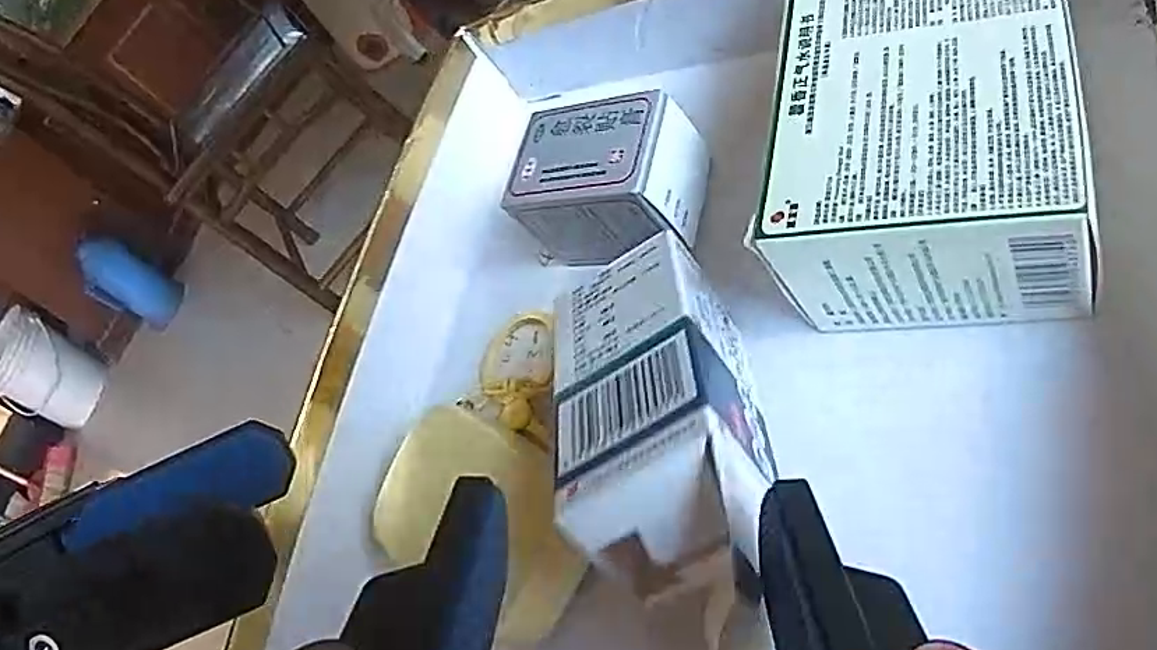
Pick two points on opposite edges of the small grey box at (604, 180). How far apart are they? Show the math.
Physical size ≈ 5.8 cm
Opposite edges: (503, 198), (707, 162)
Apparent size = sqrt((707 - 503)^2 + (198 - 162)^2) = 207 px
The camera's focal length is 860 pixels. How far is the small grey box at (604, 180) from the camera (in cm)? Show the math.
Distance from the camera = focal length * physical size / apparent size = 860 * 5.8 / 207 = 24.1 cm
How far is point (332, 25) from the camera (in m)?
2.164
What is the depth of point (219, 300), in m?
2.165
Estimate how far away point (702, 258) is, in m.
0.236
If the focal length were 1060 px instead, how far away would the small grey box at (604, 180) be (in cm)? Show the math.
Distance from the camera = focal length * physical size / apparent size = 1060 * 5.8 / 207 = 29.7 cm
